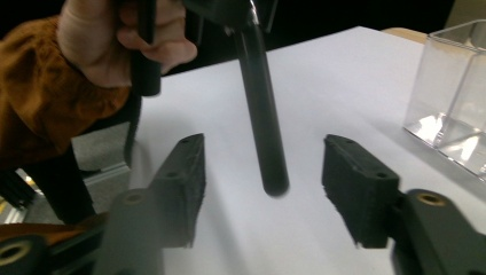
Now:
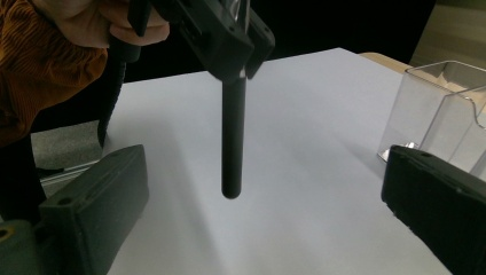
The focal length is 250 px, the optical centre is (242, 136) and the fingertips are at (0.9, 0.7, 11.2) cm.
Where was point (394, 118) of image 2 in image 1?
[420, 89]
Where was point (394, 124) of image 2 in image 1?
[420, 95]
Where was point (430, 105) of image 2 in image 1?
[456, 69]
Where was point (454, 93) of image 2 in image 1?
[481, 51]
